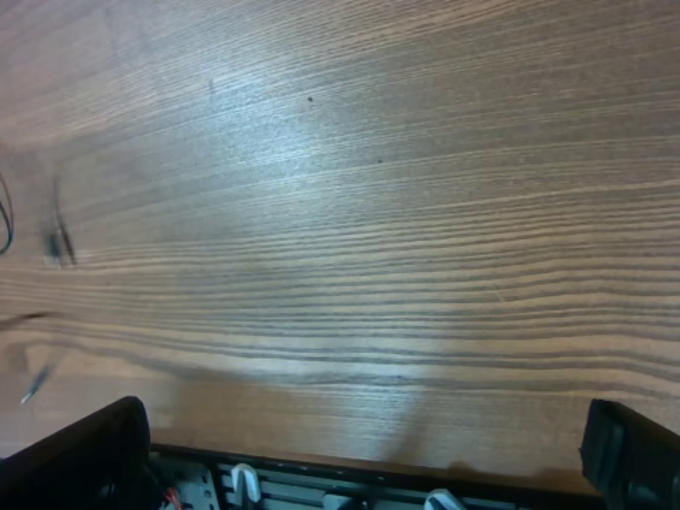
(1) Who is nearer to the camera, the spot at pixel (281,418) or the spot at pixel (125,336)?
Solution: Closer: the spot at pixel (281,418)
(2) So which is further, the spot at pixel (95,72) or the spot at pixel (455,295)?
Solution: The spot at pixel (95,72).
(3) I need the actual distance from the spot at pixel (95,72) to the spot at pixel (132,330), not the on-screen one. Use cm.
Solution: ~26.6 cm
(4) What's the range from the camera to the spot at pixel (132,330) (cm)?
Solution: Its depth is about 51.9 cm.
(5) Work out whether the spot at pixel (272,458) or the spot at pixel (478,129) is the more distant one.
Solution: The spot at pixel (272,458) is more distant.
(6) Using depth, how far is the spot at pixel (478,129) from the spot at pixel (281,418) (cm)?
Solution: Best guess: 32.2 cm.
